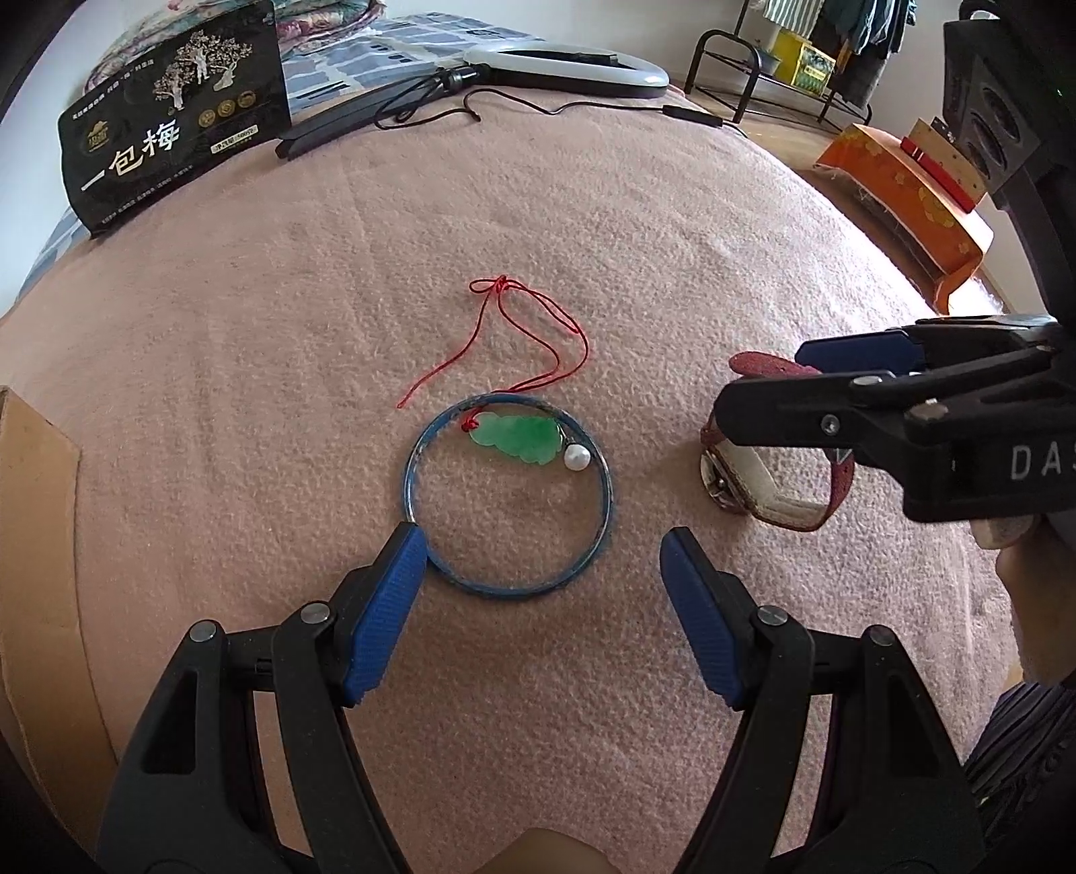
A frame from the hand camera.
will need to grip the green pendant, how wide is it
0.015 meters
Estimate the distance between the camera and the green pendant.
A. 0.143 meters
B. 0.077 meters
A
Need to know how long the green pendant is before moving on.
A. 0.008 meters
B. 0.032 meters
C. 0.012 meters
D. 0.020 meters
B
